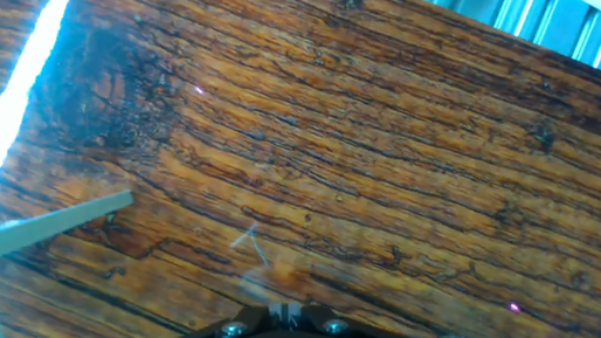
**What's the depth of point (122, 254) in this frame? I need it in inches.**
18.5in

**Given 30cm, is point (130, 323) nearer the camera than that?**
No

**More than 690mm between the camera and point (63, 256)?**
No

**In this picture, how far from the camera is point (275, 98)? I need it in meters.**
0.472m

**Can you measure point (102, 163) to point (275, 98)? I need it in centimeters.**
16.3cm

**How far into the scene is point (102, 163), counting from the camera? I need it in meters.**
0.466m

